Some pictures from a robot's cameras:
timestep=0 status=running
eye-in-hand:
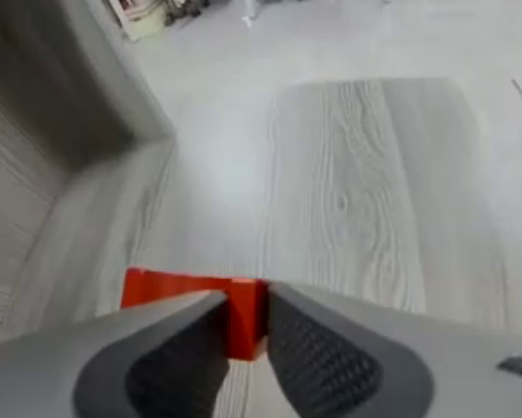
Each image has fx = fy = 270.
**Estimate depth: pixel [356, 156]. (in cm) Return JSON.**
{"result_cm": 24.2}

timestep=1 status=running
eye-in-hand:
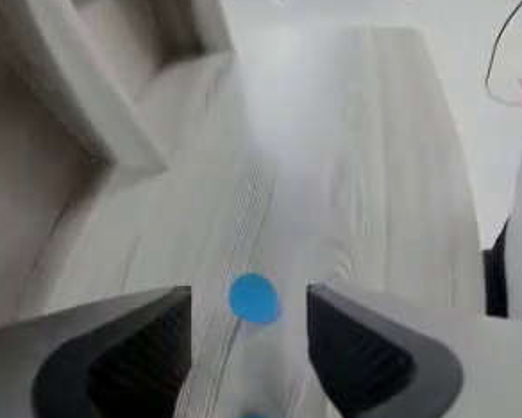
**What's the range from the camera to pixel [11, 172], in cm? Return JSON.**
{"result_cm": 21.6}

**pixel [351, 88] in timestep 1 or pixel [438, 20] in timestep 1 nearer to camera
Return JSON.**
{"result": "pixel [351, 88] in timestep 1"}

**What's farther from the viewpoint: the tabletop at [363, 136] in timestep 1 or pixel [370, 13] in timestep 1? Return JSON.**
{"result": "pixel [370, 13] in timestep 1"}

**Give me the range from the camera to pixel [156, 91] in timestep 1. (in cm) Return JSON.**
{"result_cm": 37.6}

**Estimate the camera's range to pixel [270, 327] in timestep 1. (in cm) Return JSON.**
{"result_cm": 22.0}

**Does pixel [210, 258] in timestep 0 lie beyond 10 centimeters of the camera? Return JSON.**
{"result": true}

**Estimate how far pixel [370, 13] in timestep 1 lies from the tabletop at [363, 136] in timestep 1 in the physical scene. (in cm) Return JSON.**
{"result_cm": 192.6}

